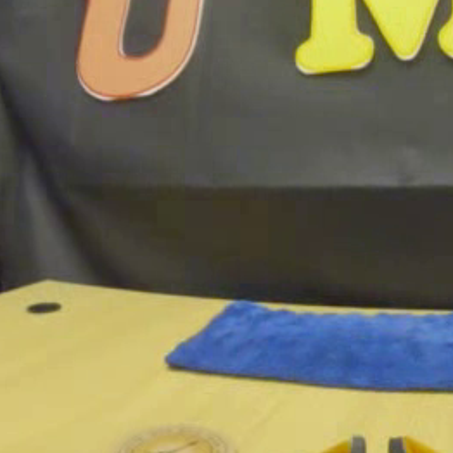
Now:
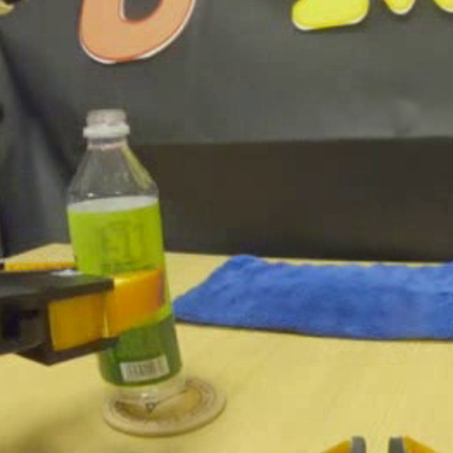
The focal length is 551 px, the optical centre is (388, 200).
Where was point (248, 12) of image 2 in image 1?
[250, 53]
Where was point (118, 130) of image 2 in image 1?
moved
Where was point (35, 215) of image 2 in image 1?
[29, 254]
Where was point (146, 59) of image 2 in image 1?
[145, 98]
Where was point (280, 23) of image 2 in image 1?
[284, 65]
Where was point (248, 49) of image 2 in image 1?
[250, 91]
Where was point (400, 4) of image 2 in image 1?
[405, 49]
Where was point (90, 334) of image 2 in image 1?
moved
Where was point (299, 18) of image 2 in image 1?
[303, 61]
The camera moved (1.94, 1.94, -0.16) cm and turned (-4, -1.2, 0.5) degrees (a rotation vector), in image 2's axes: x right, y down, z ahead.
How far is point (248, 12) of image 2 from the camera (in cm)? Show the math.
Match in image 1: (250, 53)
Lens distortion: too large to triangulate
Depth by eye ≈ 76.9 cm
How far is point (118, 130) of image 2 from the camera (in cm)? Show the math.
Match in image 1: it moved, so can't triangulate
Depth by eye ≈ 29.3 cm
